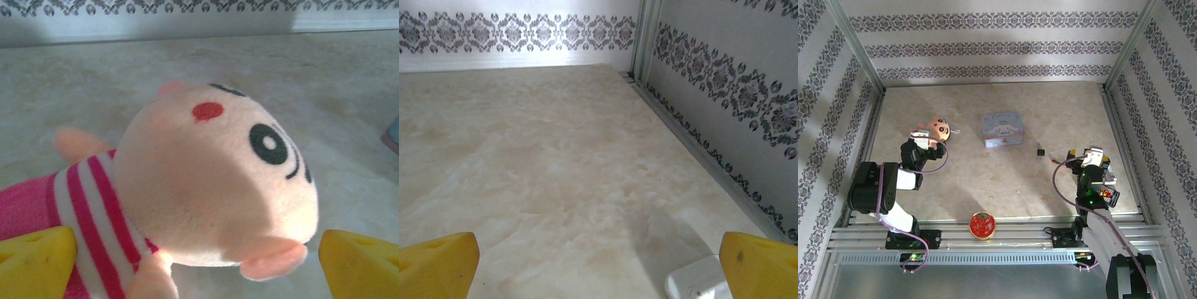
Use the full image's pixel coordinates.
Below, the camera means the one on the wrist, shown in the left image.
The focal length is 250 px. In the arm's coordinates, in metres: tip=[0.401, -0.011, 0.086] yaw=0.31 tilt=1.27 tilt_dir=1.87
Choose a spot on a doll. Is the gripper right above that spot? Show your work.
Doll: pixel (205, 168)
Going straight down, the gripper lands at: (195, 256)
Gap right in the image ≈ 0.002 m
Gap up in the image ≈ 0.027 m
Image right, in the arm's axes = (cos(yaw), sin(yaw)) = (cos(0.31), sin(0.31)) = (0.952, 0.305)
Image up, in the arm's axes = (-sin(yaw), cos(yaw)) = (-0.305, 0.952)
Move = gap right × image right + gap up × image up = 0.002 × (0.952, 0.305) + 0.027 × (-0.305, 0.952) = (-0.006, 0.026) m
Target = tip + move = (0.401, -0.011) + (-0.006, 0.026) = (0.395, 0.015) m
Length of the move = √((-0.006)² + 0.026²) = 0.027 m
Lined up (within 0.02 m)? 0.027 ≥ 0.02, so no
